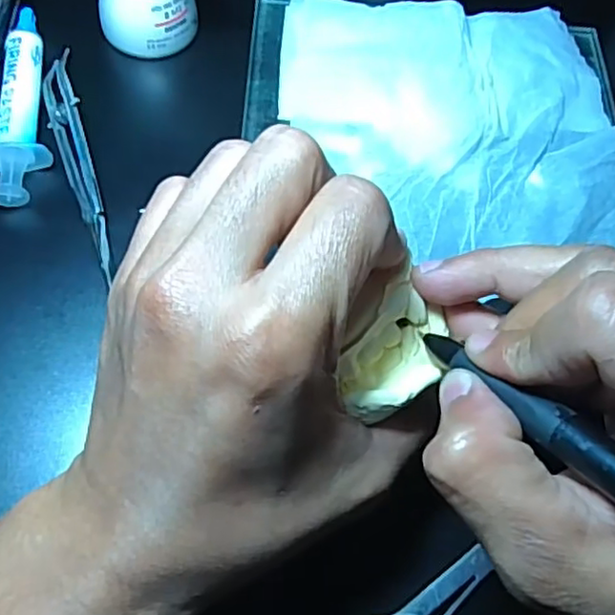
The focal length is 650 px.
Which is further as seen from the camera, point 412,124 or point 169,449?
point 412,124

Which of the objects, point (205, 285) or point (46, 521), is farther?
point (46, 521)

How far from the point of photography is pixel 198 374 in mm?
153

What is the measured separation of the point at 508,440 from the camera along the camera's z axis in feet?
0.504

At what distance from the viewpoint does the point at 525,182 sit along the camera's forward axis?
313 mm

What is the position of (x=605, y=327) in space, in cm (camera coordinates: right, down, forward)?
(6.3, 0.4, 13.5)

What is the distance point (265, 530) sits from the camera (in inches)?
6.76

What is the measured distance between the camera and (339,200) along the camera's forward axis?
6.25 inches

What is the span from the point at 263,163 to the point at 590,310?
0.085m

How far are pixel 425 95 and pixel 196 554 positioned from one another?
23.7 cm

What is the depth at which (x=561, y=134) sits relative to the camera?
323 millimetres

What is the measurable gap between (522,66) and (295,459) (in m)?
0.261

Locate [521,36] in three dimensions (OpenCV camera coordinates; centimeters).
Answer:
(11.7, -14.8, 34.1)

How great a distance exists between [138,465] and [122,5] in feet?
0.800

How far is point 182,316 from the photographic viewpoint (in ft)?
0.506

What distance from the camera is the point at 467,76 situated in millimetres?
321

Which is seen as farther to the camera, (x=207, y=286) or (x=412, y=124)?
(x=412, y=124)

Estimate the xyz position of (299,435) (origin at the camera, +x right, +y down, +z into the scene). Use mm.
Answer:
(-2, 31, 162)

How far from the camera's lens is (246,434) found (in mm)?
155

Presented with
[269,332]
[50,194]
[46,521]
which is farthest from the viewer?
[50,194]

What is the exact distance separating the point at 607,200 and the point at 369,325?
0.185 m

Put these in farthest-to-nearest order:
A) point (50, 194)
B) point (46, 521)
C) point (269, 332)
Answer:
1. point (50, 194)
2. point (46, 521)
3. point (269, 332)

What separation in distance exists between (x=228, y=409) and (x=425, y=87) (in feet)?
0.732
